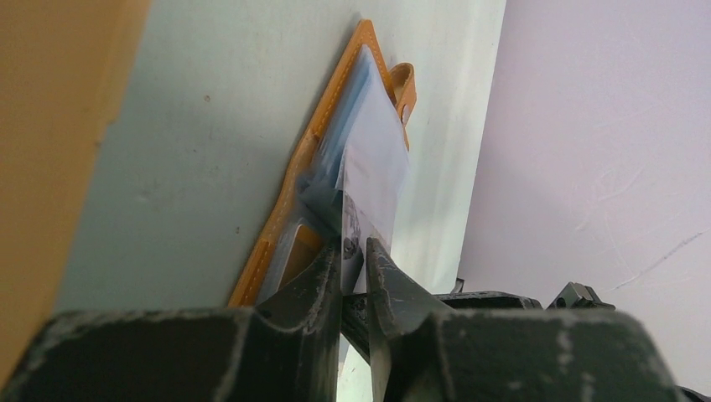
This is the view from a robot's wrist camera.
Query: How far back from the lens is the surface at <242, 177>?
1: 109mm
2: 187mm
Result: 1: 109mm
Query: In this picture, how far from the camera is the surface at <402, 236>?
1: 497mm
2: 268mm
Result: 2: 268mm
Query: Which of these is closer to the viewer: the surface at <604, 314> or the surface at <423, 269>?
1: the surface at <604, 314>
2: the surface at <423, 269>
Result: 1: the surface at <604, 314>
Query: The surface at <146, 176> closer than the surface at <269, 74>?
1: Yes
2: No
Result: 1: Yes
